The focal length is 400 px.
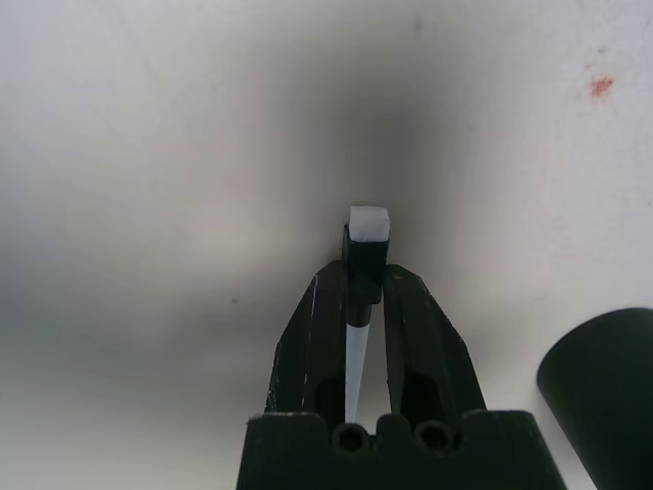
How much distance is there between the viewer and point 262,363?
0.468 ft

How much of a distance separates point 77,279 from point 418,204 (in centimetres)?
10.2

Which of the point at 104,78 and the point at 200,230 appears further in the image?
the point at 200,230

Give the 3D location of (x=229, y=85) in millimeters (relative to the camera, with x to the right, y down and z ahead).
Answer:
(-22, -37, 94)

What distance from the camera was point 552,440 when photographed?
0.628 feet

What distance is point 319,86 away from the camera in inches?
3.79

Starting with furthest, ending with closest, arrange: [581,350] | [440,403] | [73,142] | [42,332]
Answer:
1. [581,350]
2. [42,332]
3. [73,142]
4. [440,403]

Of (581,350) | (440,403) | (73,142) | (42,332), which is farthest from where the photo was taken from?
(581,350)

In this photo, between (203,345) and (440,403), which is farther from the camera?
(203,345)

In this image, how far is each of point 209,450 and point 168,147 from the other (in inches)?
5.04

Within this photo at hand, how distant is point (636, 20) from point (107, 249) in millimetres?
147

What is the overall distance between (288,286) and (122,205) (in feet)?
0.17

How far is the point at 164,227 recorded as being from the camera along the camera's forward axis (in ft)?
0.36

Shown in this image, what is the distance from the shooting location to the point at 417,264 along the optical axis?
0.13 metres

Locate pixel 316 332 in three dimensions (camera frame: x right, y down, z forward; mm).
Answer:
(-1, 20, 91)

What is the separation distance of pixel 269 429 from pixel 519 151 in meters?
0.10

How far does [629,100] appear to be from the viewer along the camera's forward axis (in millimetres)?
106

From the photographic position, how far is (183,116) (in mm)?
96

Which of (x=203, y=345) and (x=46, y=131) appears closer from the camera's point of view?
(x=46, y=131)

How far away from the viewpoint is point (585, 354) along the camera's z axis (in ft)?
0.48

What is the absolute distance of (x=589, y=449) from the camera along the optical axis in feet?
0.45

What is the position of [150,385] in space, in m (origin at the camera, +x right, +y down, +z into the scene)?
(-0.061, 0.050, 0.142)

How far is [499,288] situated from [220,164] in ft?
0.33
